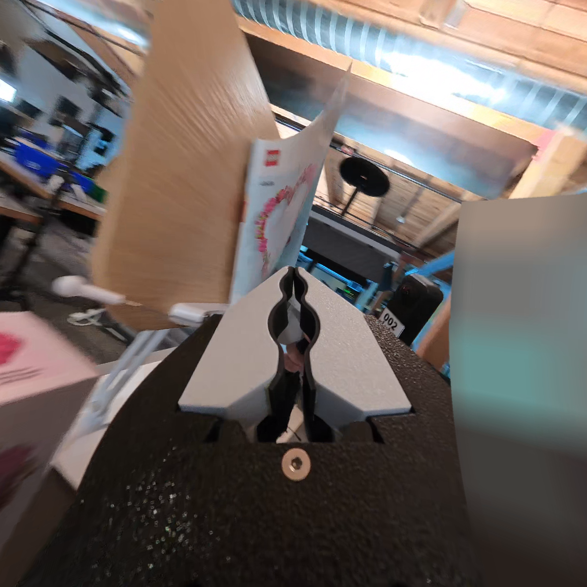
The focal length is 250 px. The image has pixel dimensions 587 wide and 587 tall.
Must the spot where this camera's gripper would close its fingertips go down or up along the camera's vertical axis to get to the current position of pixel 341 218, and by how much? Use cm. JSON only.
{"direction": "up", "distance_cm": 17.3}

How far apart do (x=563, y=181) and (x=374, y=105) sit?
60.52 inches

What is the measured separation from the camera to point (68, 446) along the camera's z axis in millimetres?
215

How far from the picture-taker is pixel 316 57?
2.256 metres

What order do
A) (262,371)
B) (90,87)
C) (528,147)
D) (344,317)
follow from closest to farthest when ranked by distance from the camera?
(262,371)
(344,317)
(90,87)
(528,147)

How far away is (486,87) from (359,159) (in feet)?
2.813

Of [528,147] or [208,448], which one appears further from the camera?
[528,147]

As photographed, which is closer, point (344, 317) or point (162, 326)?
point (344, 317)

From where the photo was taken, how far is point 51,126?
4.938 m

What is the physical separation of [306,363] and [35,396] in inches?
4.30

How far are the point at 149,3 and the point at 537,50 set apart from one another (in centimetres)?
387.0

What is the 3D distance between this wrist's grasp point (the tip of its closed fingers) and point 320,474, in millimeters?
116

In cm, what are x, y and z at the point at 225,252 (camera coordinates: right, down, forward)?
(-6.3, -3.8, 22.8)

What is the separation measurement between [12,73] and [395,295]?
768.4cm

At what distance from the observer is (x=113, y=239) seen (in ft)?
0.425

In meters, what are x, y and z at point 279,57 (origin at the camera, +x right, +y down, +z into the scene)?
(-0.134, -2.272, 2.372)

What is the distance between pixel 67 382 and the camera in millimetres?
109

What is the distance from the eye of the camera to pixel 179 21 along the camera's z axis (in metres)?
0.129

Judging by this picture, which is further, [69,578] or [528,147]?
[528,147]

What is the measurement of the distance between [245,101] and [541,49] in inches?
114.86

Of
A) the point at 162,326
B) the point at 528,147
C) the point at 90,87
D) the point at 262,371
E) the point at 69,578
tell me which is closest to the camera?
the point at 69,578

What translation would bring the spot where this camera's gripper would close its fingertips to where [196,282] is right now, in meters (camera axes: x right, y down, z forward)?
(-0.079, 0.007, 0.047)

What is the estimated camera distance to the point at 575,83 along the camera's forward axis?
137.2 cm

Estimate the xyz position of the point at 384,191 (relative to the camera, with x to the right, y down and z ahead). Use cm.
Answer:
(66.5, -74.1, 179.4)

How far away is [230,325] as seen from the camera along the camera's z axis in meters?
0.091

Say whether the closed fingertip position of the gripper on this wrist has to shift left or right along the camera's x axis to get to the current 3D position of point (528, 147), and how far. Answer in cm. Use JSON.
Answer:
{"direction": "right", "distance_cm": 187.9}

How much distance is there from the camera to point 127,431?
0.192ft
